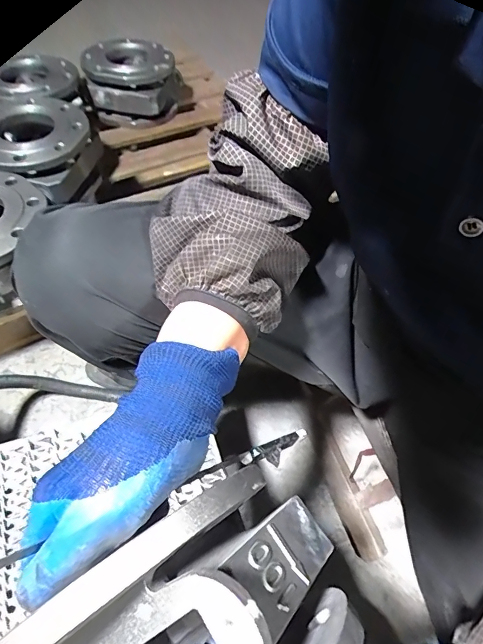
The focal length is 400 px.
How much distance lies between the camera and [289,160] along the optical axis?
0.259m

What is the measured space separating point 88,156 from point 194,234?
574 millimetres

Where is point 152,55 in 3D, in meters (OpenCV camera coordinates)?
(-0.209, -0.624, 0.924)

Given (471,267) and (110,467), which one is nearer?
(110,467)

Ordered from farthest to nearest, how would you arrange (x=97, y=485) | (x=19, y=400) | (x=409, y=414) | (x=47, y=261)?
1. (x=19, y=400)
2. (x=409, y=414)
3. (x=47, y=261)
4. (x=97, y=485)

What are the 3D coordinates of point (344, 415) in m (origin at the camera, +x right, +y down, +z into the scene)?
(0.177, 0.160, 0.678)

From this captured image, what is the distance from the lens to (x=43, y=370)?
70.6 cm

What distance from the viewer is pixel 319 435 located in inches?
26.34

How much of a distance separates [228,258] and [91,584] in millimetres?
180

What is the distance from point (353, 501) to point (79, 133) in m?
0.760

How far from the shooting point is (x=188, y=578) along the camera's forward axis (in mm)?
188

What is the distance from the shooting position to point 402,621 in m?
0.533

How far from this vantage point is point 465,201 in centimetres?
18.8

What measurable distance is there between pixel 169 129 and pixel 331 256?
74.6 centimetres

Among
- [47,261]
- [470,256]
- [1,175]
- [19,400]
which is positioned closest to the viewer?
[470,256]

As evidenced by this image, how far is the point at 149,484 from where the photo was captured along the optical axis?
0.190 m

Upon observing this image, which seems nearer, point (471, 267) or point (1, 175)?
point (471, 267)

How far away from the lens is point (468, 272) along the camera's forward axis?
210mm

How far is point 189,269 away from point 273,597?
0.197 meters

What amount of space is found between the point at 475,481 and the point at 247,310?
213 millimetres

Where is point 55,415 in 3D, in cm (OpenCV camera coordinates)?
(-31.4, 15.8, 66.8)

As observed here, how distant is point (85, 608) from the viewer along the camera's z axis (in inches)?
6.86

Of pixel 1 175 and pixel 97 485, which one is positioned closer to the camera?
pixel 97 485
